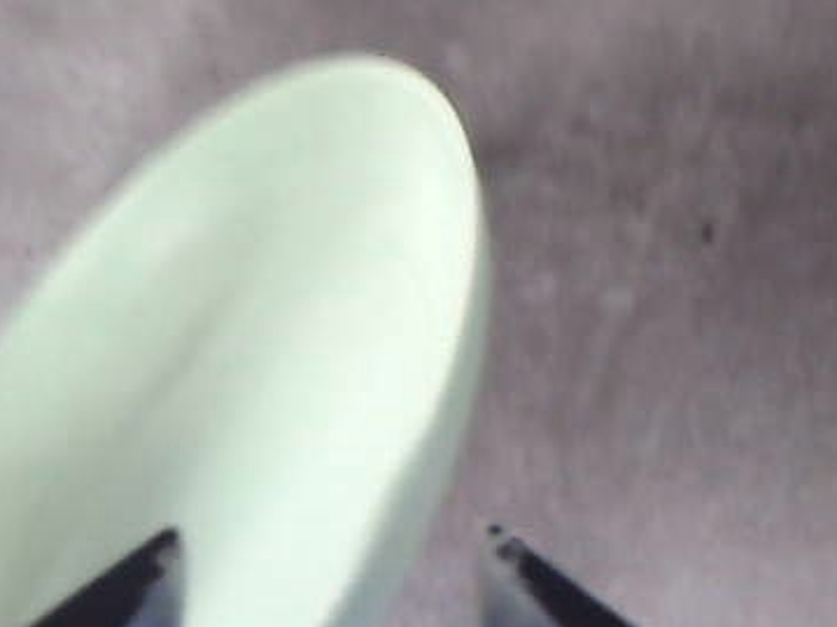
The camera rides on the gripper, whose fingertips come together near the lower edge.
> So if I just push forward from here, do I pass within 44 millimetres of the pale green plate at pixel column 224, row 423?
No
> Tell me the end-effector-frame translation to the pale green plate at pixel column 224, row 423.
Left by 36 millimetres / down by 56 millimetres / forward by 169 millimetres
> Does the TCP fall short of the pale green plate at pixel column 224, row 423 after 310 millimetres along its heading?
No
